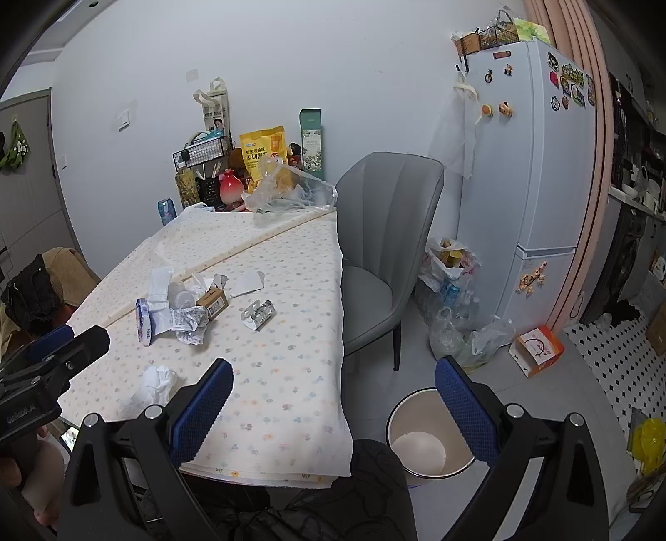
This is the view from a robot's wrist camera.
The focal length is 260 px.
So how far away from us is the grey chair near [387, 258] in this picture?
905 mm
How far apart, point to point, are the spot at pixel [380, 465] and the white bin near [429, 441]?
402 mm
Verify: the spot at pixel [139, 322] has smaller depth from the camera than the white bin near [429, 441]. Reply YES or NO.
YES
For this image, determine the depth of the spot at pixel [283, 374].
289 mm
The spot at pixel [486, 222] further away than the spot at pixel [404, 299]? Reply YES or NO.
YES
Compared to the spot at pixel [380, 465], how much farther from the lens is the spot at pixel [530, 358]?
587 mm
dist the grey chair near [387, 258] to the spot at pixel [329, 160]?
570 mm
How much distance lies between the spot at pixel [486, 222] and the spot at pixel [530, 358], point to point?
698 mm
